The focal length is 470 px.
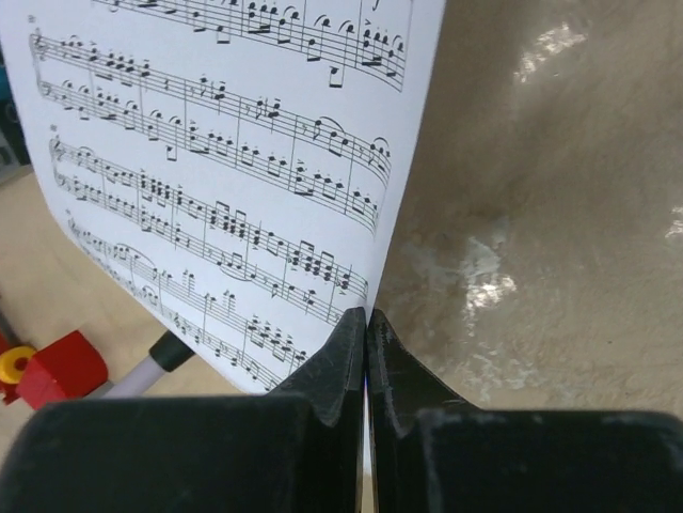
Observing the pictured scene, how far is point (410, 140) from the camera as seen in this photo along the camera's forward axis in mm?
128

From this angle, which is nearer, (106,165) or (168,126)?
(168,126)

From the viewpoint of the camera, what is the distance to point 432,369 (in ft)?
0.65

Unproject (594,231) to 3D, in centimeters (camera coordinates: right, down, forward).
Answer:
(8.1, -0.8, 14.3)

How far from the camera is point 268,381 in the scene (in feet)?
0.62

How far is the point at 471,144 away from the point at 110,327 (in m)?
0.26

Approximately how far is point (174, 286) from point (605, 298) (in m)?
0.17

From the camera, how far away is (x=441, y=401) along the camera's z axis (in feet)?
0.25

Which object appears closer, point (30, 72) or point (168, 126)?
point (168, 126)

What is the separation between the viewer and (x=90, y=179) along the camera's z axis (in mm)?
208

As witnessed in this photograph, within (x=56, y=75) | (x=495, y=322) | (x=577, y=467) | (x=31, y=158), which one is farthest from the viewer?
(x=31, y=158)

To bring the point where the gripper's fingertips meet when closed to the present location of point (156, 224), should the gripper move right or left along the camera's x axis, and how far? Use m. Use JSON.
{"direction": "left", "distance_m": 0.084}

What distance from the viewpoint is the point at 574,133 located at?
13.5cm

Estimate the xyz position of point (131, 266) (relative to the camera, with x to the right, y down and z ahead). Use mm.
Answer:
(-94, 5, 215)

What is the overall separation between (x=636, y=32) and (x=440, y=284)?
0.331ft

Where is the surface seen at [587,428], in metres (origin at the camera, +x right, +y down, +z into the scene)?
(0.017, 0.012, 0.031)

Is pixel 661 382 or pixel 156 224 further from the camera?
pixel 156 224

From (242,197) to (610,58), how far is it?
123mm

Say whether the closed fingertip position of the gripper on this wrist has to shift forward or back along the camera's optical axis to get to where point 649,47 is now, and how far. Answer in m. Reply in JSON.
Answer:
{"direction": "back", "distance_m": 0.030}

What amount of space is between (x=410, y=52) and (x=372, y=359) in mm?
80

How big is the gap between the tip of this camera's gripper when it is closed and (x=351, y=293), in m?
0.02

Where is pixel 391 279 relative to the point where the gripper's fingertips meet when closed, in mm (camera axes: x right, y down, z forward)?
(13, -19, 40)

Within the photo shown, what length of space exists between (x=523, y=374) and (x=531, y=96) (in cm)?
10.4

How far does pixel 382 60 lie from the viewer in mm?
126

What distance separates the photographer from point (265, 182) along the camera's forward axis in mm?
161

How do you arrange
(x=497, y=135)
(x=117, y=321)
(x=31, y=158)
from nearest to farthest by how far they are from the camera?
1. (x=497, y=135)
2. (x=31, y=158)
3. (x=117, y=321)

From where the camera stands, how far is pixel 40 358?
0.31 meters
